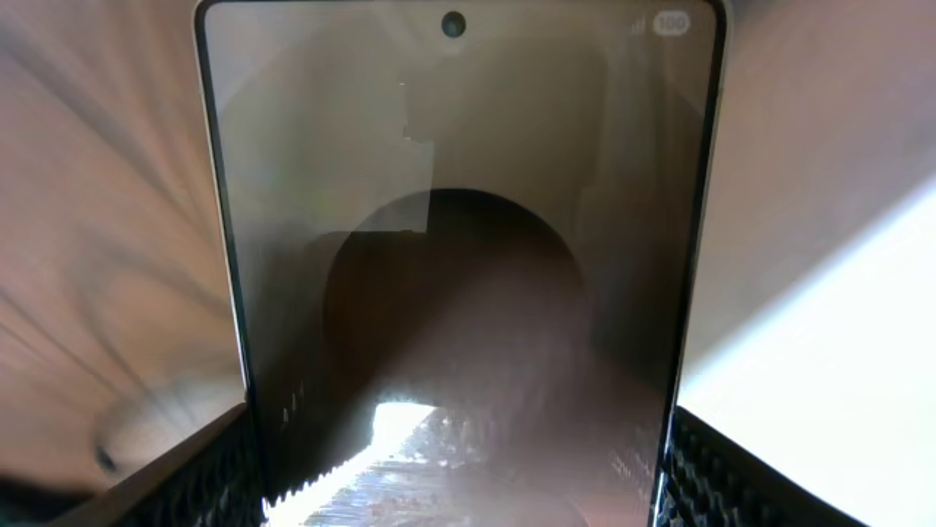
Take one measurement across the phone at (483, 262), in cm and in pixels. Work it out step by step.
Real size ≈ 7.8 cm
Edge pixels: (228, 262), (693, 262)
Size in pixels = 693 − 228 = 465 px
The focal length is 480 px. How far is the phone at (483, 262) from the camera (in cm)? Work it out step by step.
Distance = focal length × real size / size in pixels = 480 × 7.8 / 465 = 8.1 cm
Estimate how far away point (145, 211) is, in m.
0.179
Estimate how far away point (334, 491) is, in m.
0.090
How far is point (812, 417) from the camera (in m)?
0.544
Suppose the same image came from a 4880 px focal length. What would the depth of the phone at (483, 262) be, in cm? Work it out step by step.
Distance = focal length × real size / size in pixels = 4880 × 7.8 / 465 = 81.9 cm
